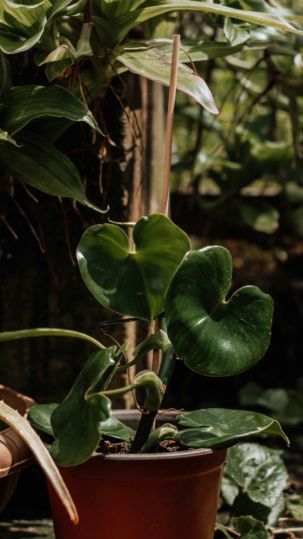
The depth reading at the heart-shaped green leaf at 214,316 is 531mm.
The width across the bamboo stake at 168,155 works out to 5mm.
